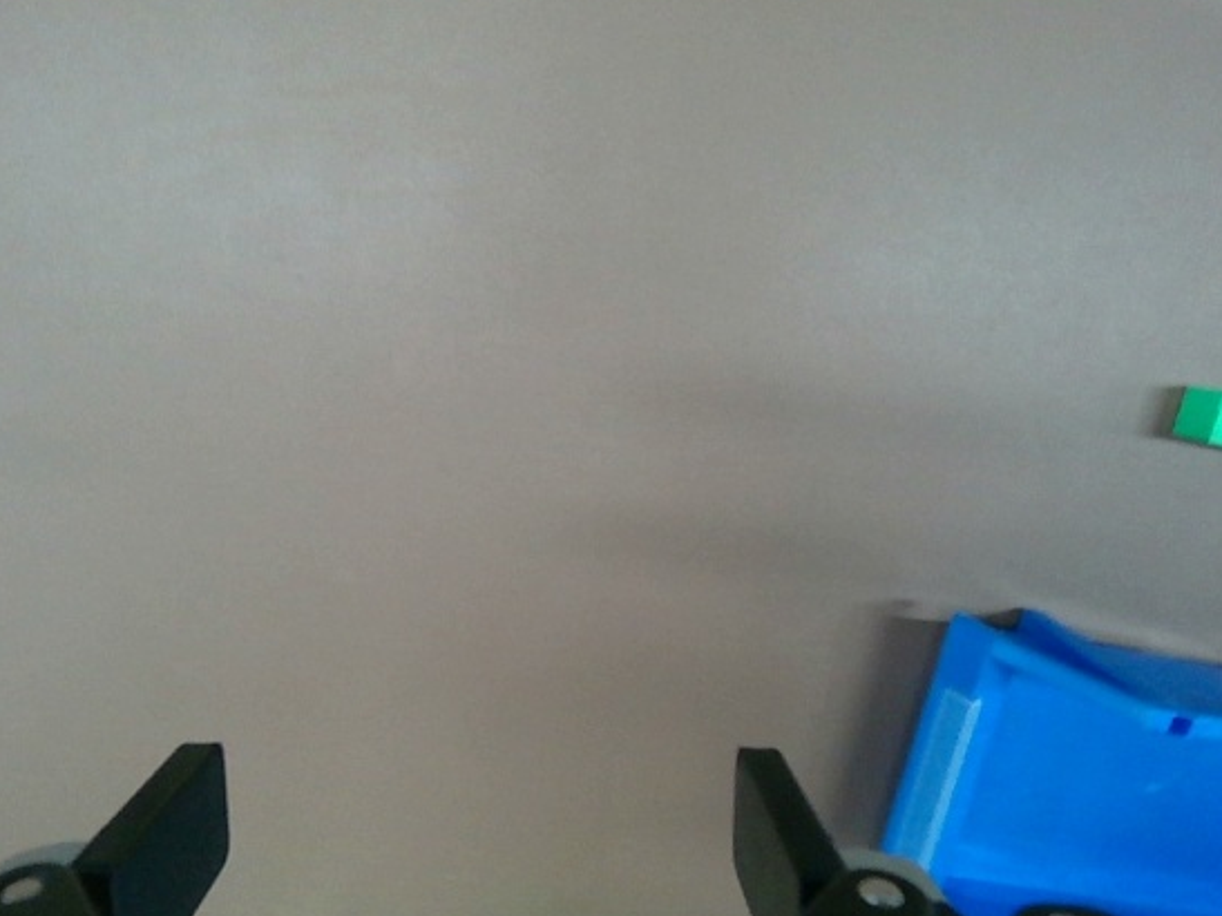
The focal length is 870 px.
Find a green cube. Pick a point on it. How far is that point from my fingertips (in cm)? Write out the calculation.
Where the fingertips would meet: at (481, 803), depth ≈ 16.4 cm
Green cube: at (1211, 412), depth ≈ 56.1 cm
Forward = object depth − fingertip depth = 56.1 − 16.4 = 39.7 cm
Right of the fingertips ≈ 45.3 cm
Down from the fingertips ≈ -10.4 cm
Total distance = √(forward² + right² + down²) = √(39.7² + 45.3² + (-10.4)²) = 61.1 cm
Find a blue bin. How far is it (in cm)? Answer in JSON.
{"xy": [1077, 762], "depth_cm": 63.9}
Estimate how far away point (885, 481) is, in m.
0.594
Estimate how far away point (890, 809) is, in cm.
65.0
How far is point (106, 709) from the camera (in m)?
0.635
